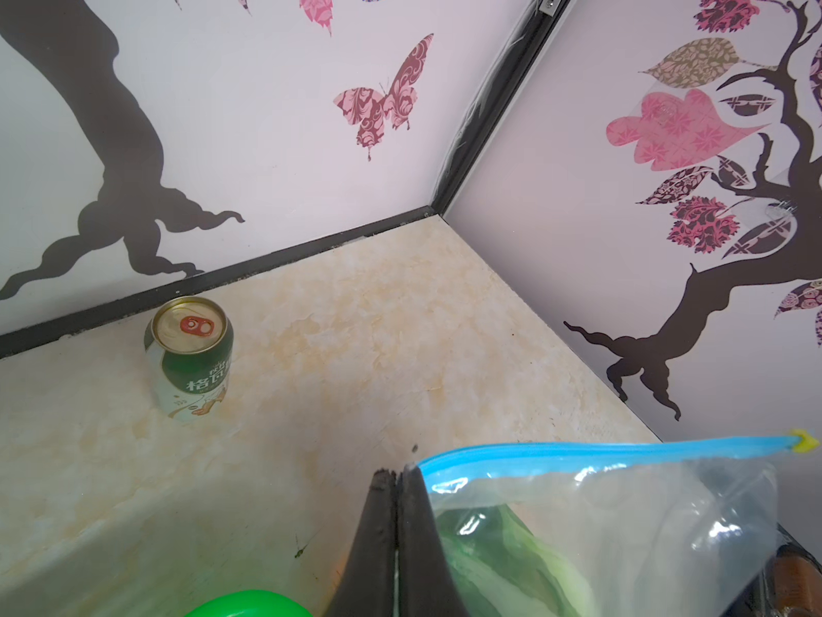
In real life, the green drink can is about 11.0 cm long.
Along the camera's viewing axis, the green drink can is 28.0 cm out.
